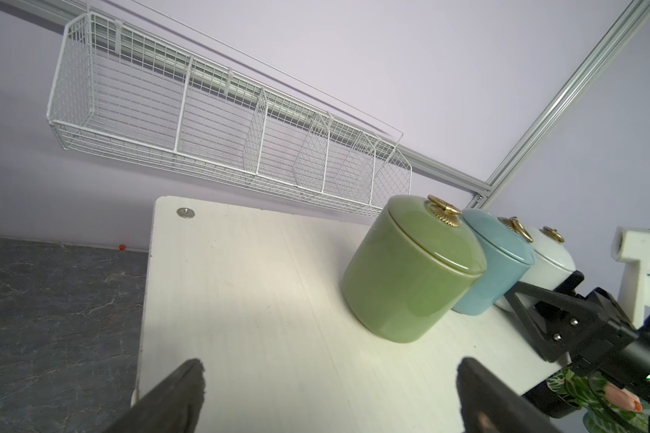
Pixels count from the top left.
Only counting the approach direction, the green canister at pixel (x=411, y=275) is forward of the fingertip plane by 68 mm.
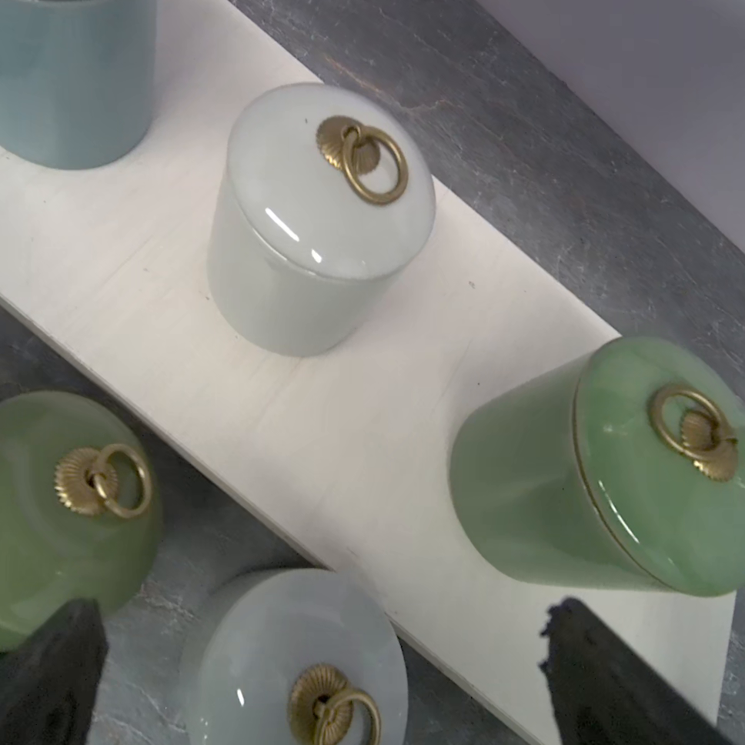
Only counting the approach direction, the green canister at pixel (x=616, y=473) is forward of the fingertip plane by 63 mm.
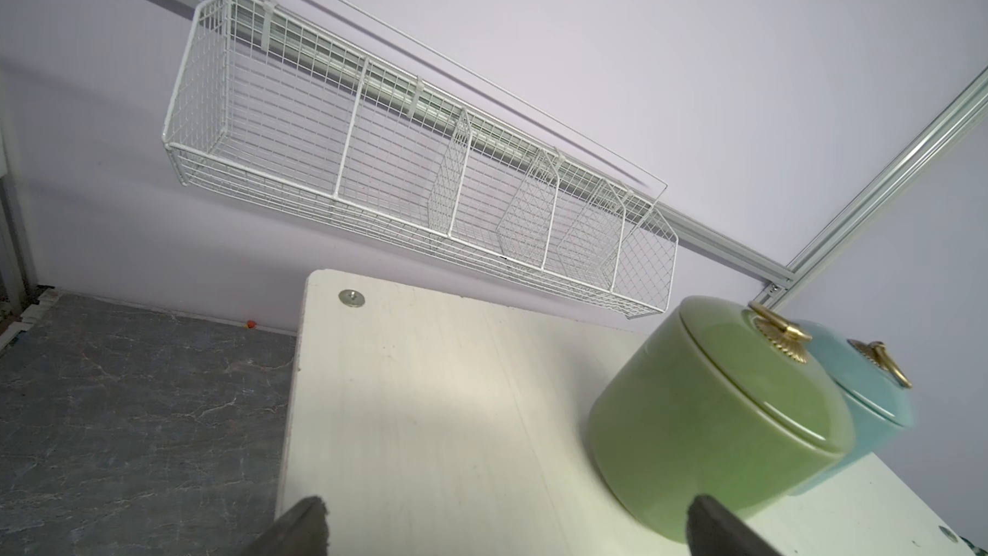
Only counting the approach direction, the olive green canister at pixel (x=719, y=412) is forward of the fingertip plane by 40 mm.
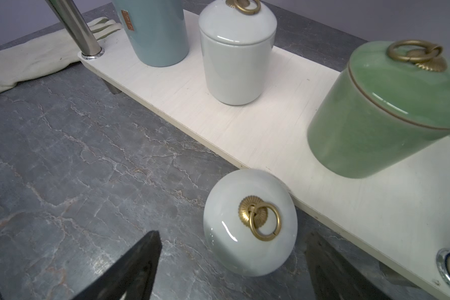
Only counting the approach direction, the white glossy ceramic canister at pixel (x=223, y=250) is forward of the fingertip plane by 15 mm.
